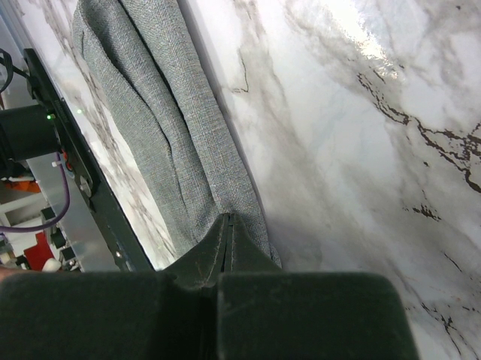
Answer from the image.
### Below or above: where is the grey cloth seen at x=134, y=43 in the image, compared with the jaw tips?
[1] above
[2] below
[1]

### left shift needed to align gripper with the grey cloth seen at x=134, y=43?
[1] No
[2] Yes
[2]

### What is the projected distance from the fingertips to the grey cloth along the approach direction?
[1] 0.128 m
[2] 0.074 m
[2]

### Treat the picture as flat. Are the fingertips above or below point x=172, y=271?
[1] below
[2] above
[2]

